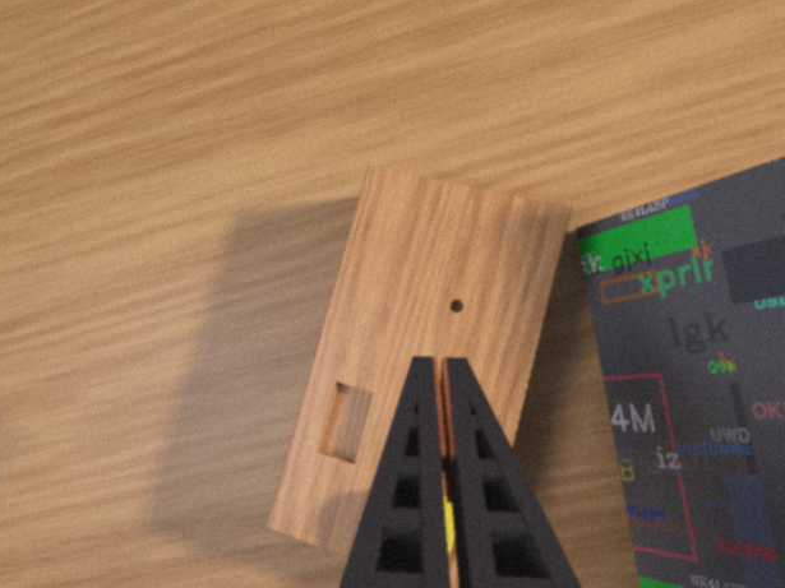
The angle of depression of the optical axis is 79°.
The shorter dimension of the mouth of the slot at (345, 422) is 13 mm.
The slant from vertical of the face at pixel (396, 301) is 90°.
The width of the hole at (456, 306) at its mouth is 5 mm.
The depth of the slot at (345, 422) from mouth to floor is 5 mm.
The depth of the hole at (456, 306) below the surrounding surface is 7 mm.
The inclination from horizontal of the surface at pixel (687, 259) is 48°.
